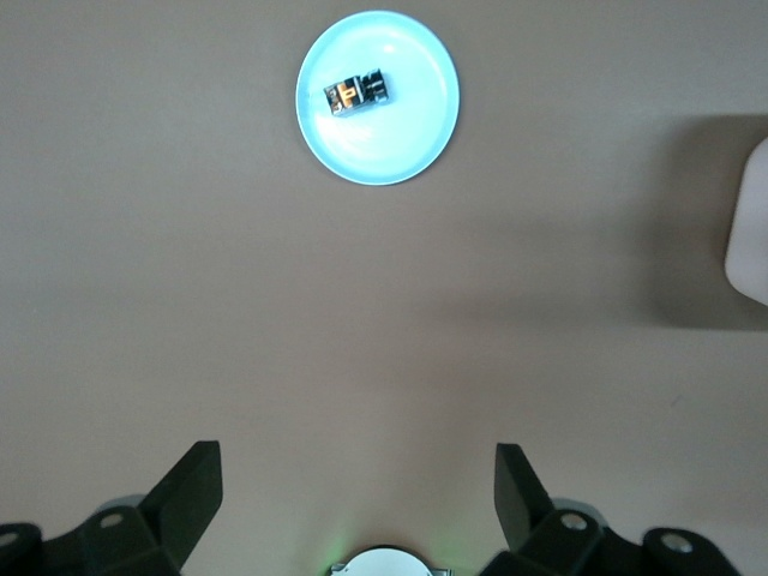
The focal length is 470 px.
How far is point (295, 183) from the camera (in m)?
0.571
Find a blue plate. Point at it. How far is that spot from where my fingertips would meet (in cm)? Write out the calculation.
Where the fingertips would meet: at (358, 468), depth: about 16.4 cm
Blue plate: at (379, 144), depth: about 55.1 cm
Forward = object depth - fingertip depth = 55.1 - 16.4 = 38.7 cm
Right of the fingertips: about 0.1 cm
Down from the fingertips: about -23.8 cm
Straight-line distance = sqrt(forward^2 + right^2 + down^2) = sqrt(38.7^2 + 0.1^2 + (-23.8)^2) = 45.4 cm
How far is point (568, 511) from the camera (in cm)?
11.0
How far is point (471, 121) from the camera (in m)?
0.543
